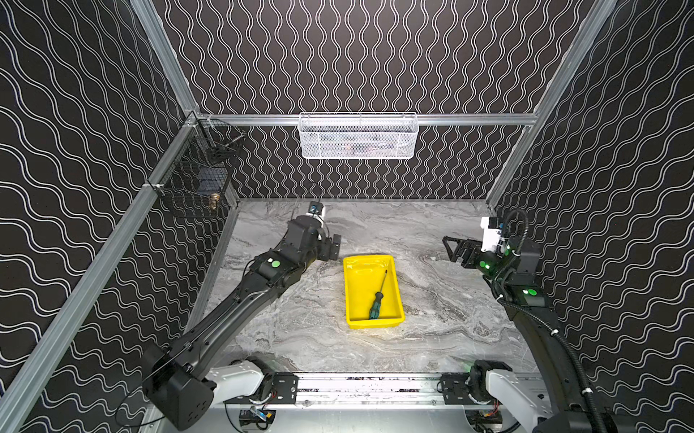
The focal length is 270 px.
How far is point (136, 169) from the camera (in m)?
0.693
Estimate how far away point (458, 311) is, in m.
0.908
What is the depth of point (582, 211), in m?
0.761
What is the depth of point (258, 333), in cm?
86.3
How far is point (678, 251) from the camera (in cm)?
52.9
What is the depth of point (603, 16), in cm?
71.1
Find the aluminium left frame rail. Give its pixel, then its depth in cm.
(80, 289), 53.0 cm
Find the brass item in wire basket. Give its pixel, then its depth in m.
(213, 200), 0.836 m
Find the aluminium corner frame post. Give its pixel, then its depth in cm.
(529, 134), 97.6 cm
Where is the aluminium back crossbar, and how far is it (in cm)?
(202, 118), 92.9 cm
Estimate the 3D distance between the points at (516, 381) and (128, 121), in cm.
110.3
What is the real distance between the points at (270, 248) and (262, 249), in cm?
51.0
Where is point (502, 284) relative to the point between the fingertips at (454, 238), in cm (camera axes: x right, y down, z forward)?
3.0, 9.3, -18.9
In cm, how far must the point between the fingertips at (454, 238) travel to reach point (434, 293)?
26.4
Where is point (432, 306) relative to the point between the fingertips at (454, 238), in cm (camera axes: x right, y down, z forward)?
-1.9, 23.5, 14.2
